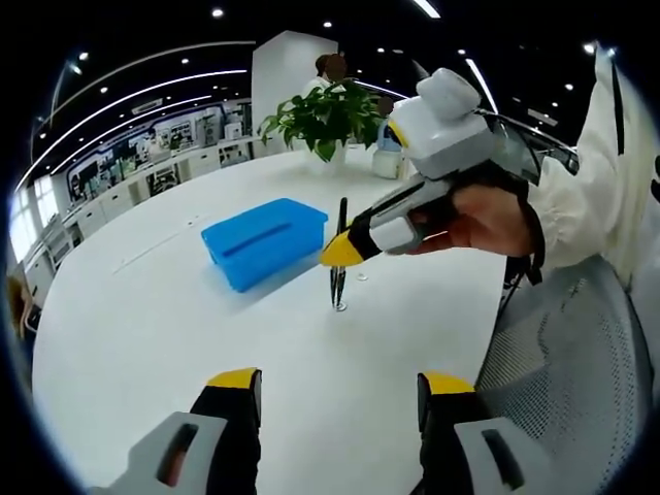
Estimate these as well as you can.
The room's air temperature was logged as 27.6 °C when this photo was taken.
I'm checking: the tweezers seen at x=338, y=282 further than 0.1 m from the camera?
yes

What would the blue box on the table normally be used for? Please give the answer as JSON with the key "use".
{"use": "storing or holding small items"}

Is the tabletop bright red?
No, the tabletop is white.

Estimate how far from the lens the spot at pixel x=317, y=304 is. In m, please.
roughly 0.252 m

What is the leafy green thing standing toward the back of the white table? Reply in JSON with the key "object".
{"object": "potted plant"}

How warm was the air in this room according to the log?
The air in the room was logged at 27.6 °C.

